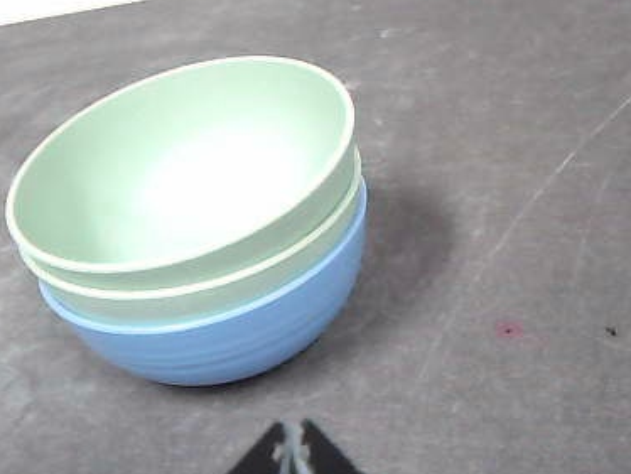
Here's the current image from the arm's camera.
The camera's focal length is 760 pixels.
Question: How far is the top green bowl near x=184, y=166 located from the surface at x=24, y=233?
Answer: 4.4 inches.

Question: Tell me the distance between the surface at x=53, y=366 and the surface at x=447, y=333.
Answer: 6.9 inches.

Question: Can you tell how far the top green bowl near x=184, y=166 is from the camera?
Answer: 14.4 inches.

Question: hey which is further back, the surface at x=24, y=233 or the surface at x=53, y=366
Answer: The surface at x=53, y=366.

